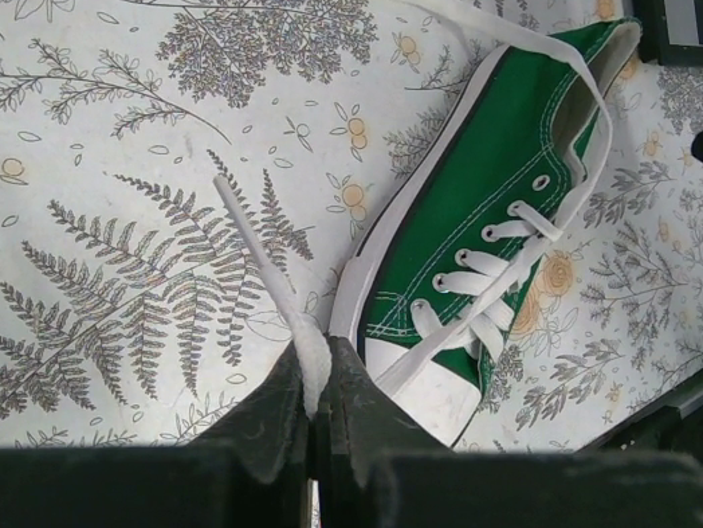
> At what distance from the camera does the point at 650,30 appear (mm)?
416 mm
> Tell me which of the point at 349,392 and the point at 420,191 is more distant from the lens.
the point at 420,191
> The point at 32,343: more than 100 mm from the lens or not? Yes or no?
yes
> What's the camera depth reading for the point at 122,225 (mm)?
244 mm
